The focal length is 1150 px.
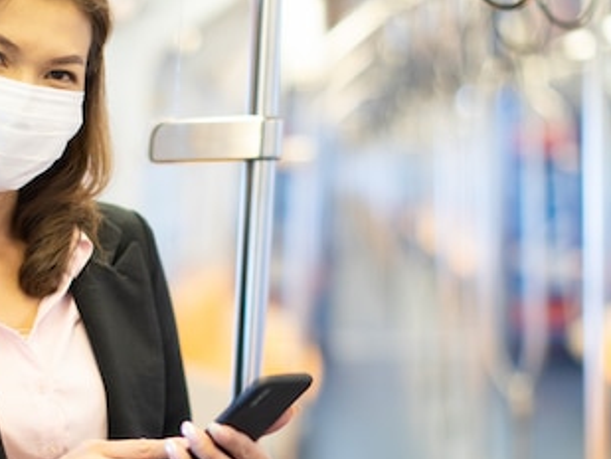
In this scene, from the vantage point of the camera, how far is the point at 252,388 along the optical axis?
1084 millimetres

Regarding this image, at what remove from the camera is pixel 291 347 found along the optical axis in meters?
5.64

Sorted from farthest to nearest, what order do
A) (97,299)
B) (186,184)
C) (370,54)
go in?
(370,54)
(186,184)
(97,299)

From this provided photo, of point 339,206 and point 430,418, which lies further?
point 339,206

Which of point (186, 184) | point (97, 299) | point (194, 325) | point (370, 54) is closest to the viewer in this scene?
point (97, 299)

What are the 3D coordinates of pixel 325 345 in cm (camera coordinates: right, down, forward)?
(19, 111, 1103)

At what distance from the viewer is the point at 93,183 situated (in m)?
1.40

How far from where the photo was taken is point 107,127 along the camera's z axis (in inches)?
55.6

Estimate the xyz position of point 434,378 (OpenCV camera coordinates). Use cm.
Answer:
(104, 121, 939)

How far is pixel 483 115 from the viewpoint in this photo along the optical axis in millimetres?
6219

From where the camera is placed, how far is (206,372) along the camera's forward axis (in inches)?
97.5

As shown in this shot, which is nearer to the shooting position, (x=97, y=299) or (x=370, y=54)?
(x=97, y=299)

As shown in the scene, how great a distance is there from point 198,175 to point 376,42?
3.38m

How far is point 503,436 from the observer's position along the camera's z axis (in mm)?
7668

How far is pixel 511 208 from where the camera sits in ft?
35.9

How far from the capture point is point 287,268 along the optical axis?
29.3 ft

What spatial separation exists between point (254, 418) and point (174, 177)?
149 inches

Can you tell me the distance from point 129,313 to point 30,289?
0.12 metres

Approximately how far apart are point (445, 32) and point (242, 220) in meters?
4.97

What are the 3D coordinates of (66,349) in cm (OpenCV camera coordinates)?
(-27, 13, 127)

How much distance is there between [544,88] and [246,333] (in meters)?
6.04

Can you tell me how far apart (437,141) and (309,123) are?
287cm

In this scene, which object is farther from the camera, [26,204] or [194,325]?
[194,325]
